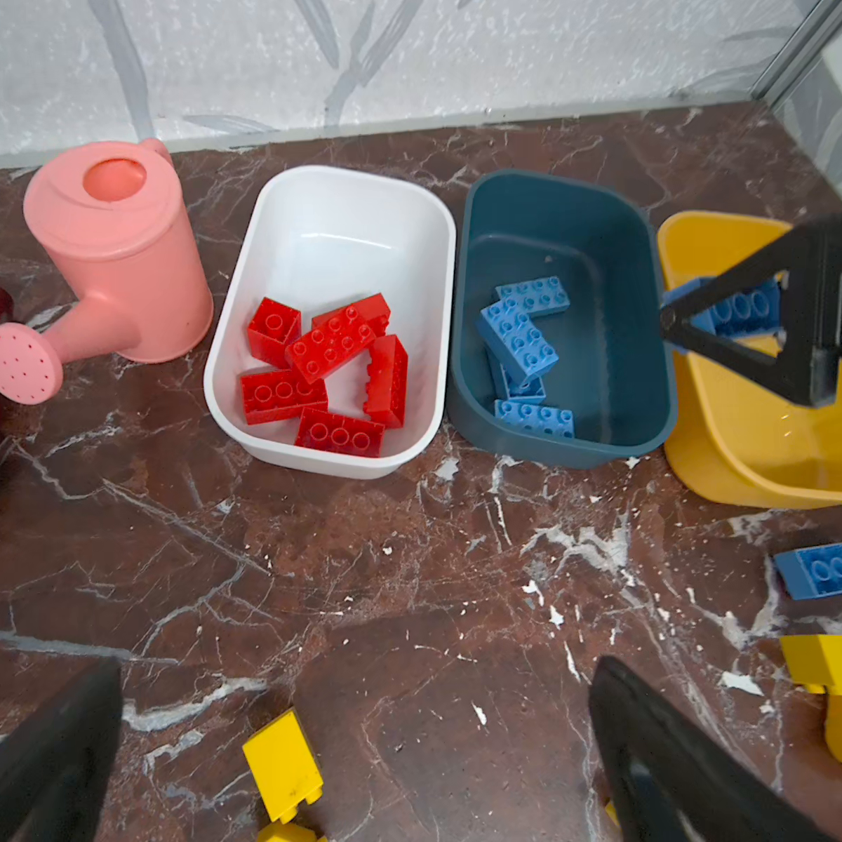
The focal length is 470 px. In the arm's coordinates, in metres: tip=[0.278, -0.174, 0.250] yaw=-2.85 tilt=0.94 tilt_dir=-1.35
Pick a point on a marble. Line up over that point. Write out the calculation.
Marble: at (410, 600)
Where the gripper would land: (314, 681)
Offset right in the picture ~ 0.067 m
Offset up in the picture ~ 0.047 m
Picture right, in the arm's axes = (cos(yaw), sin(yaw)) = (cos(-2.85), sin(-2.85)) = (-0.958, -0.287)
Picture up, in the arm's axes = (-sin(yaw), cos(yaw)) = (0.287, -0.958)
Move = offset right * picture right + offset up * picture up = 0.067 * (-0.958, -0.287) + 0.047 * (0.287, -0.958) = (-0.051, -0.064) m
Goal = tip + move = (0.278, -0.174) + (-0.051, -0.064) = (0.227, -0.238) m
Distance to move = sqrt((-0.051)**2 + (-0.064)**2) = 0.082 m
Lined up to begin with (within 0.02 m)? 0.082 >= 0.02, so no
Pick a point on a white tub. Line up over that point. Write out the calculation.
White tub: at (350, 235)
Where the gripper would land: (314, 681)
Offset right in the picture ~ 0.024 m
Offset up in the picture ~ 0.348 m
Picture right, in the arm's axes = (cos(yaw), sin(yaw)) = (cos(-2.85), sin(-2.85)) = (-0.958, -0.287)
Picture up, in the arm's axes = (-sin(yaw), cos(yaw)) = (0.287, -0.958)
Move = offset right * picture right + offset up * picture up = 0.024 * (-0.958, -0.287) + 0.348 * (0.287, -0.958) = (0.077, -0.340) m
Goal = tip + move = (0.278, -0.174) + (0.077, -0.340) = (0.355, -0.514) m
Distance to move = sqrt(0.077**2 + (-0.340)**2) = 0.349 m
Lined up to begin with (within 0.02 m)? 0.349 >= 0.02, so no
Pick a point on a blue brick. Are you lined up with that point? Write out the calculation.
Blue brick: at (836, 568)
Where the gripper would land: (314, 681)
Offset right in the picture ~ 0.385 m
Offset up in the picture ~ 0.064 m
Picture right, in the arm's axes = (cos(yaw), sin(yaw)) = (cos(-2.85), sin(-2.85)) = (-0.958, -0.287)
Picture up, in the arm's axes = (-sin(yaw), cos(yaw)) = (0.287, -0.958)
Move = offset right * picture right + offset up * picture up = 0.385 * (-0.958, -0.287) + 0.064 * (0.287, -0.958) = (-0.350, -0.172) m
Goal = tip + move = (0.278, -0.174) + (-0.350, -0.172) = (-0.072, -0.346) m
Distance to move = sqrt((-0.350)**2 + (-0.172)**2) = 0.390 m
Lined up (within 0.02 m)? 0.390 >= 0.02, so no
